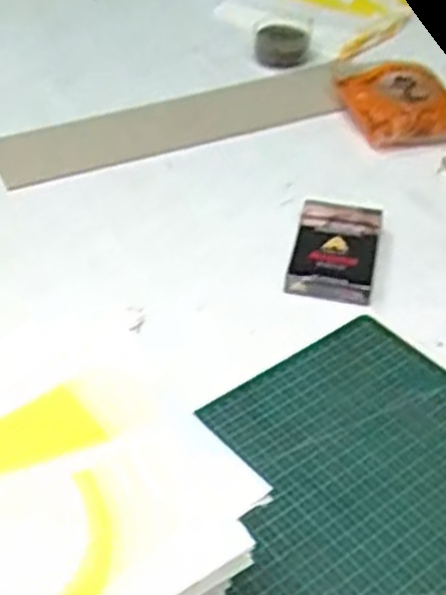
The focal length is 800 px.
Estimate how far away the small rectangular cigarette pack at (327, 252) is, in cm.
60.2
